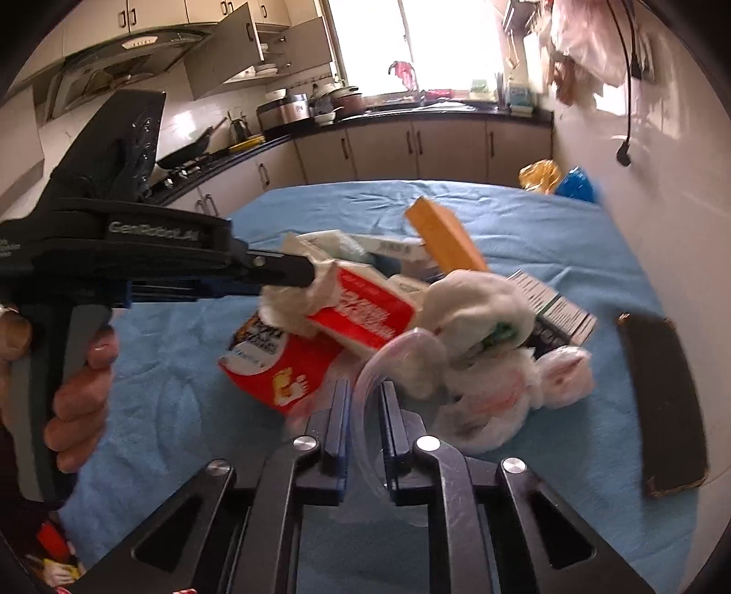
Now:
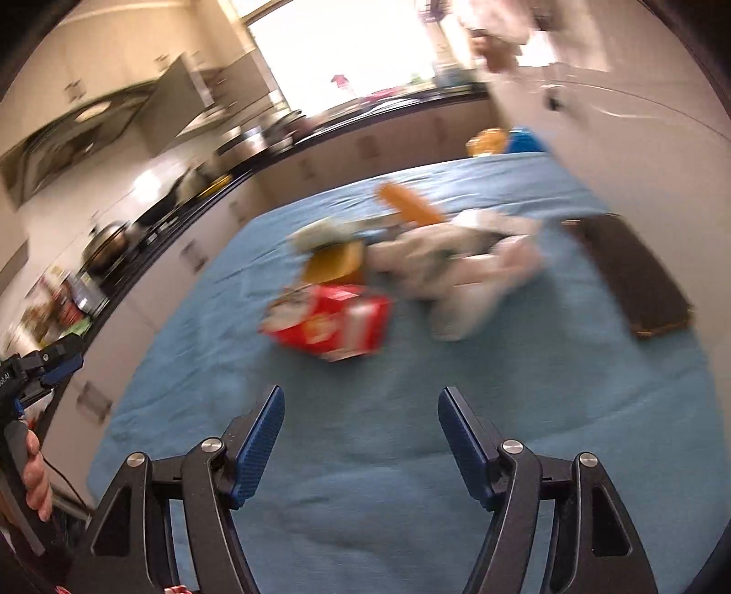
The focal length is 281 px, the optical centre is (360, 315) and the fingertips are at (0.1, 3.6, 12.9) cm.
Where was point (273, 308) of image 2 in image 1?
[236, 344]
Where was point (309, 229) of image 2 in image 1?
[312, 236]
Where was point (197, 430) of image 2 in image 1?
[140, 438]
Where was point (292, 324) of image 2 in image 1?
[252, 372]
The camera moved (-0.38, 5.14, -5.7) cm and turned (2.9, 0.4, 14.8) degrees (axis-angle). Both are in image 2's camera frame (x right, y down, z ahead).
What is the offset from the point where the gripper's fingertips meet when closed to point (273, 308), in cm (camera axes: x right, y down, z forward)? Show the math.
Match in image 1: (236, 344)
Lens distortion: small
Without the rotation = (236, 344) rotated by (-2.9, -0.4, -14.8) degrees = (246, 390)
Disparity in y = 390 - 308 = 82 px
Pixels from centre = 390 - 315 = 75 px
Depth = (focal length · move down - pixels from centre · move ahead) / disparity = (281 · 5.14 - 75 · (-5.7)) / 82 = (1444.34 - (-427.5)) / 82 = 1871.84 / 82 = 22.8 cm
Right of the camera ≈ -7.3 cm
Down from the camera ≈ -0.6 cm
From the fingertips = (right, down, depth) - fingertips = (-7.3, -0.6, 22.8) - (0.1, 3.6, 12.9) = (-7.4, -4.2, 9.9) cm
Would the fingertips close on that exact spot? no
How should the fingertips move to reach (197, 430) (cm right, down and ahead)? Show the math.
Match in image 1: (140, 438)
Lens distortion: too large to triangulate
Depth ≈ 22.1 cm
Right of the camera ≈ -15.8 cm
Down from the camera ≈ 11.1 cm
From the fingertips = (right, down, depth) - fingertips = (-15.8, 11.1, 22.1) - (0.1, 3.6, 12.9) = (-15.9, 7.5, 9.2) cm
Would the fingertips close on that exact spot? no
